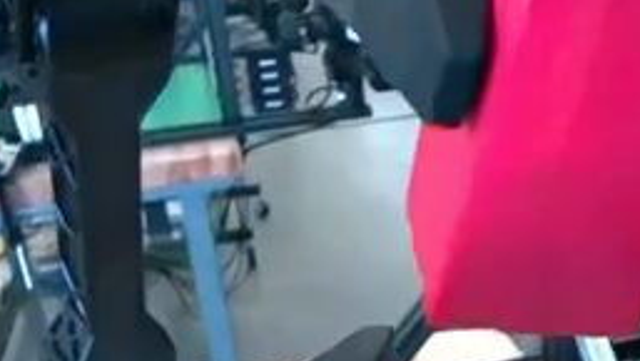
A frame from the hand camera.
Depth to point 377,334, please. Report lengths in inches. approx. 4.0 in
Depth estimate for point 519,118, please. Report lengths in inches. approx. 3.9 in
What is the distance between the camera and point 454,319 in inches? approx. 4.5 in
Work out how far point 549,173 is from point 519,118. Report lengths in inches. approx. 0.3 in
How far would I have to move to get from point 454,319 to point 377,334 in a straight line in inches? approx. 0.7 in
Depth to point 496,344, please. Report lengths in inches. approx. 31.3 in
Length of the straight line joining point 496,344 and point 103,130 in inches? approx. 18.7 in
